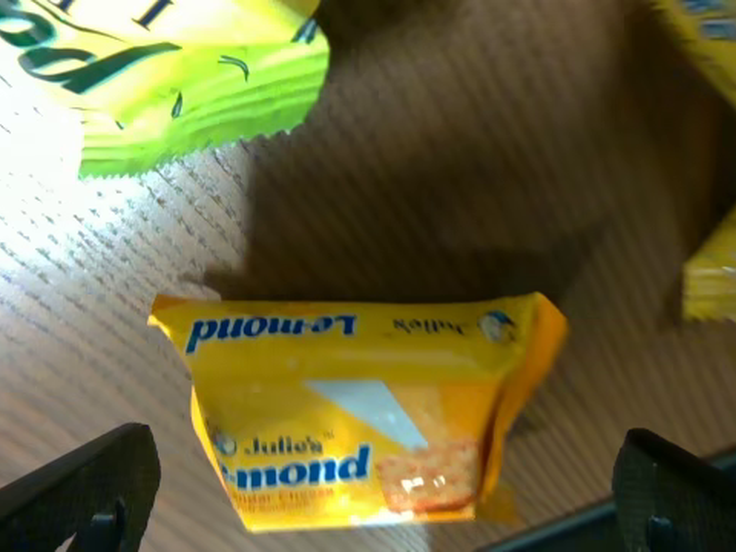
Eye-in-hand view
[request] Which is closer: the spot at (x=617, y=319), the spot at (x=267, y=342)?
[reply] The spot at (x=267, y=342)
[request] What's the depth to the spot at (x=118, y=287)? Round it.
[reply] About 0.11 m
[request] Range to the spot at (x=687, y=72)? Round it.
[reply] About 0.08 m
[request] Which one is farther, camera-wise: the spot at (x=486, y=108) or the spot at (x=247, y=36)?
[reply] The spot at (x=486, y=108)
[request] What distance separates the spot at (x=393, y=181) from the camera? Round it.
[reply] About 0.09 m
